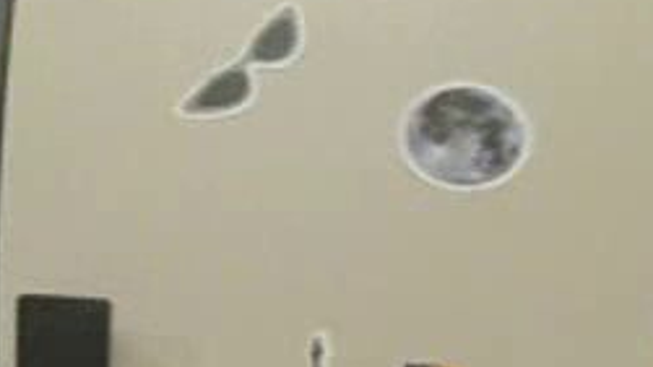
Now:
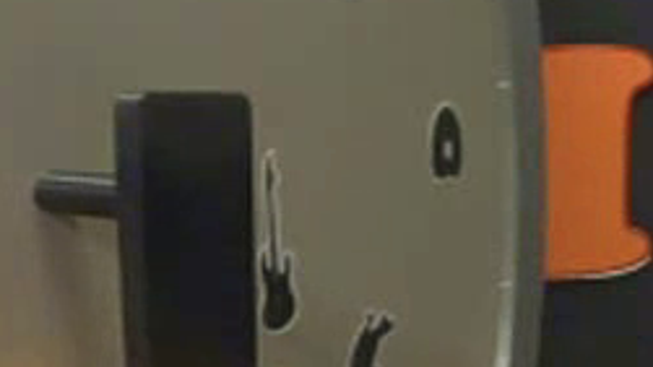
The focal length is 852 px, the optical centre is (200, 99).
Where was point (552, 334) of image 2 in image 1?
out of view
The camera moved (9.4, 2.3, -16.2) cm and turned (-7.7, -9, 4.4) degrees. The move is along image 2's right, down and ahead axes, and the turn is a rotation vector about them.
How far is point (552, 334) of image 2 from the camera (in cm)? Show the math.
In image 1: out of view, so can't triangulate
Estimated depth ≈ 75.7 cm
